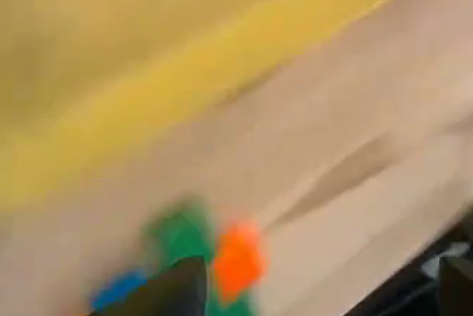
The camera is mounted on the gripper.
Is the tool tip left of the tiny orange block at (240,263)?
No.
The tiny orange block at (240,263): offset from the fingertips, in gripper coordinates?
Left: 3.8 cm, down: 7.7 cm, forward: 15.4 cm.
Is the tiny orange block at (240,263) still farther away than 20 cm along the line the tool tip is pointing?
No.
